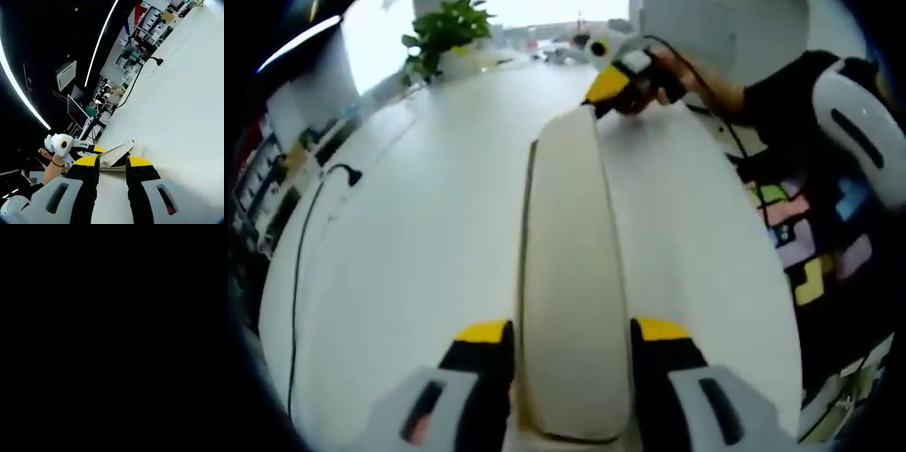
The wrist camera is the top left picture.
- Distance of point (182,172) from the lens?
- Point (182,172) sits about 6.2 cm away.
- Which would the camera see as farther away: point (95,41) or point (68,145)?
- That would be point (95,41).
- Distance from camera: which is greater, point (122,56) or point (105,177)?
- Looks like point (122,56).
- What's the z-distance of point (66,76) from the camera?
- Depth: 286.9 cm.
